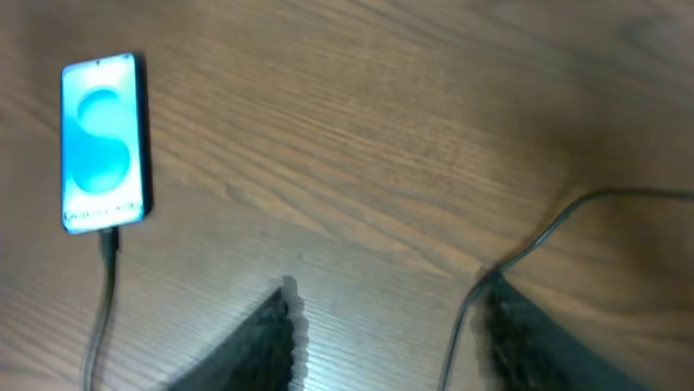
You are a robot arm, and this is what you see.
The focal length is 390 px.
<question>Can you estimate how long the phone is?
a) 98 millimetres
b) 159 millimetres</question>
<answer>b) 159 millimetres</answer>
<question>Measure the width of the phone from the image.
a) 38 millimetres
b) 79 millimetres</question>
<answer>b) 79 millimetres</answer>
